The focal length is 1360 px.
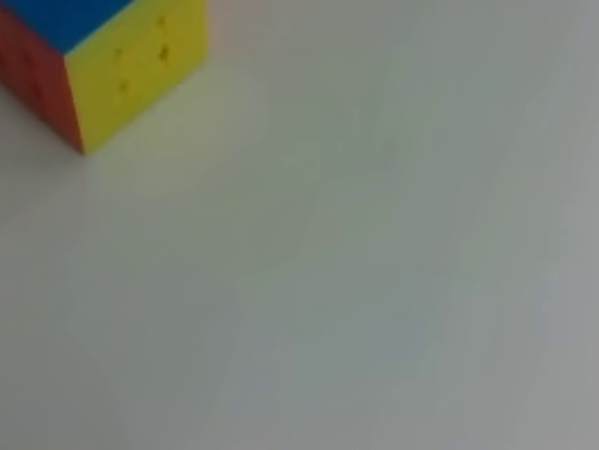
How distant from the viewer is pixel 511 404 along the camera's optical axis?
1.271ft

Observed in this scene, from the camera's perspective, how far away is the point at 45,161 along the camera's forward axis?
42.4 cm

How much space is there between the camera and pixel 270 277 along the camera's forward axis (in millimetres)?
405

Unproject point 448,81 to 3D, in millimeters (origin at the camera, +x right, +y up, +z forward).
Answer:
(48, 47, 441)

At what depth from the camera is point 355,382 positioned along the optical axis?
0.390 metres

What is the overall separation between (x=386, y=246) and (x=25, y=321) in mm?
109

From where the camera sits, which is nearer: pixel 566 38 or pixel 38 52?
pixel 38 52

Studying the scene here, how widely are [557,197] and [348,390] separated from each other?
9.1cm

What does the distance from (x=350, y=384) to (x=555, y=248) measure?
0.076 m

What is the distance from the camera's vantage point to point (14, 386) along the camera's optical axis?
15.25 inches

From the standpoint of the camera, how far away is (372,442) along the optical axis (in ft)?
1.251

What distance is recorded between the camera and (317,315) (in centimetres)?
40.0

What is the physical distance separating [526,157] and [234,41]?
102mm

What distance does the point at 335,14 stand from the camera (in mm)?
454

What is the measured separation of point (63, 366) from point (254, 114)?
102mm

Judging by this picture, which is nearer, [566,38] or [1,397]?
[1,397]

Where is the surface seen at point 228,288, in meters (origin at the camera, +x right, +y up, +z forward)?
(-0.021, -0.019, 0.403)

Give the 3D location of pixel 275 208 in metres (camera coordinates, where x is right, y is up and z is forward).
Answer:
(-0.007, 0.005, 0.417)

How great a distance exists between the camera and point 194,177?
422mm

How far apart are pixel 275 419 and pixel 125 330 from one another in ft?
0.167
